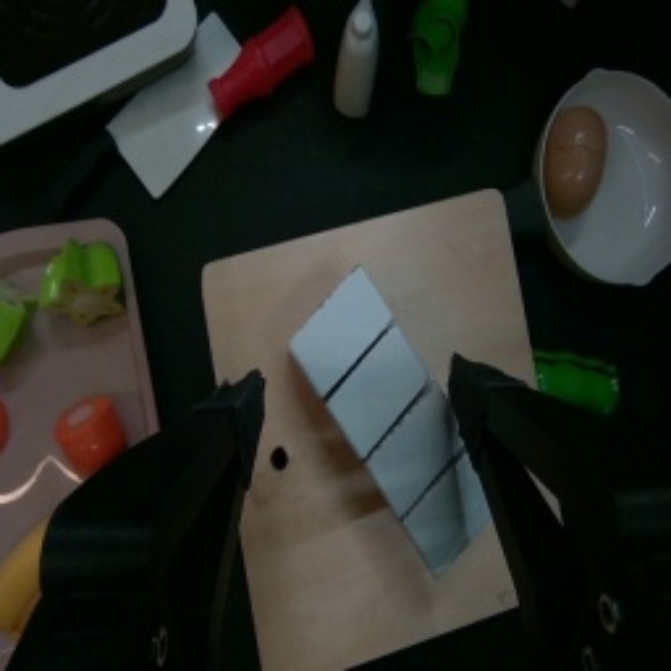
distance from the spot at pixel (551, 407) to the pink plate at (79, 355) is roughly 30.3cm
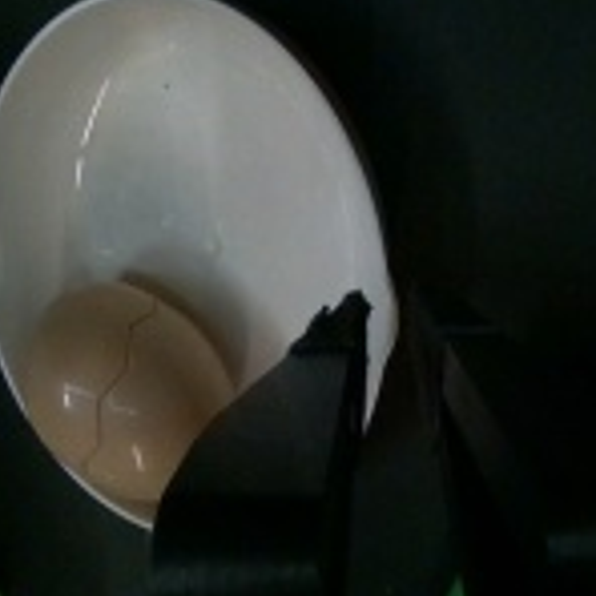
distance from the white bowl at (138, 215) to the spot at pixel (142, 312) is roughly 2.5cm
